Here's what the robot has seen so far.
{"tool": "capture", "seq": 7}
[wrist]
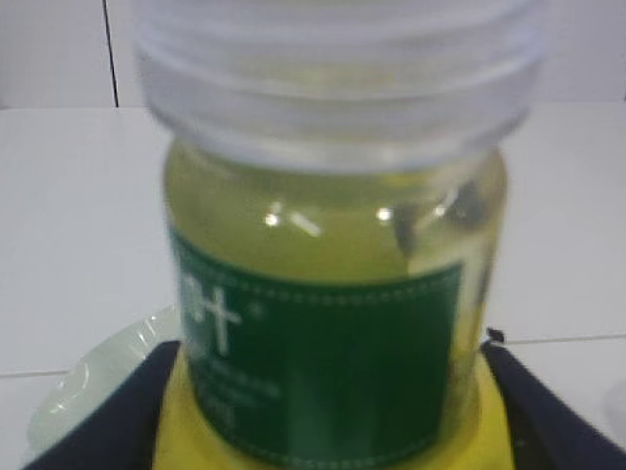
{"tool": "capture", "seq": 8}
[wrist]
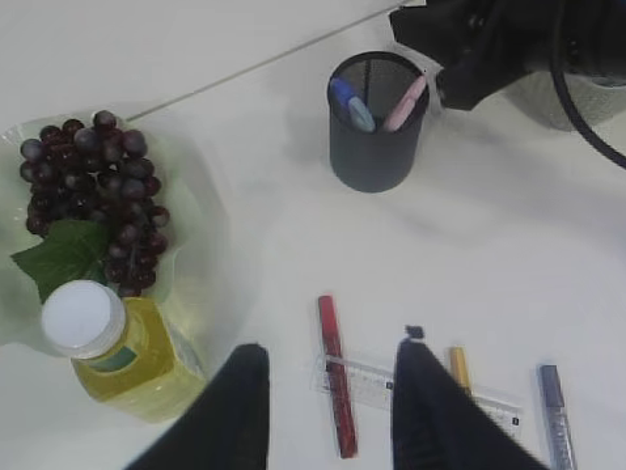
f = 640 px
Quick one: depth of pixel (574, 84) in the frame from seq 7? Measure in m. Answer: Around 1.010 m.
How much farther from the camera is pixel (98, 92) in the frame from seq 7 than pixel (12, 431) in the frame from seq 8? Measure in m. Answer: 0.405 m.
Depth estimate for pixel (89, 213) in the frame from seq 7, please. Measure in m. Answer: Around 0.648 m.
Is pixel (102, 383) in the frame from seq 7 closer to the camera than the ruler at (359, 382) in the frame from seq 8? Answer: Yep.
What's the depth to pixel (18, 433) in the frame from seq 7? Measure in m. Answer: Around 0.390 m.
